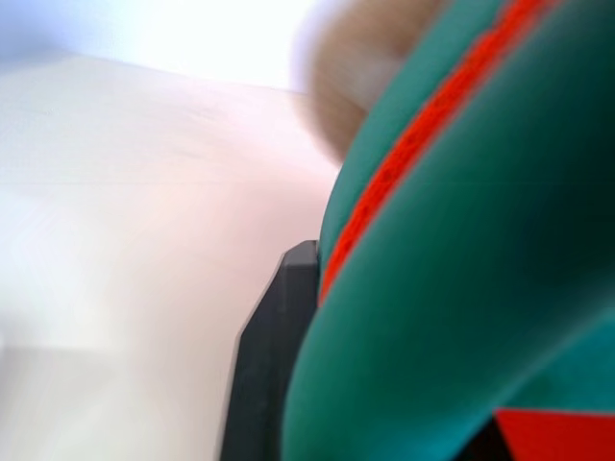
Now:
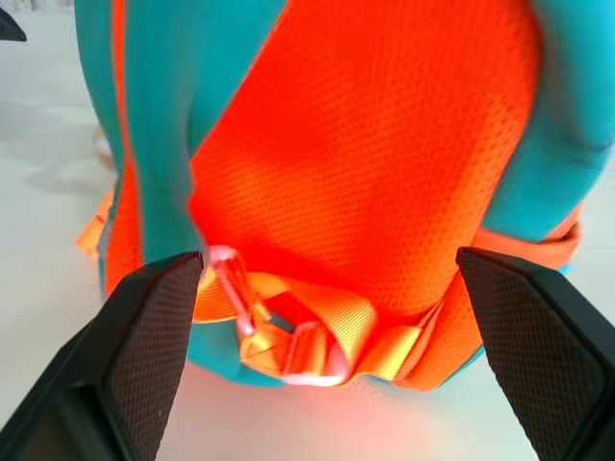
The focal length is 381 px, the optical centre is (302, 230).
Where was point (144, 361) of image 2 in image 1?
on the gripper
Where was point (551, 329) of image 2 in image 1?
on the gripper
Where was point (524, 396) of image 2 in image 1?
on the gripper
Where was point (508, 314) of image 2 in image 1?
on the gripper
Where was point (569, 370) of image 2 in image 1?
on the gripper
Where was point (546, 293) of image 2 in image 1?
on the gripper
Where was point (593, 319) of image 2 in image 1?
on the gripper
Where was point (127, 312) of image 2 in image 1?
on the gripper
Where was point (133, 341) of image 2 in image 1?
on the gripper
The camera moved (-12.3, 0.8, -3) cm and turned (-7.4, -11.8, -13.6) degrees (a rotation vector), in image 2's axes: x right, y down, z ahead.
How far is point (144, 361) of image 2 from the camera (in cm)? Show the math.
Same point in image 1: it moves with the camera, so can't triangulate
Depth by eye ≈ 6.8 cm
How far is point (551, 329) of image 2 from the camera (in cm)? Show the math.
Same point in image 1: it moves with the camera, so can't triangulate
Depth by eye ≈ 6.8 cm
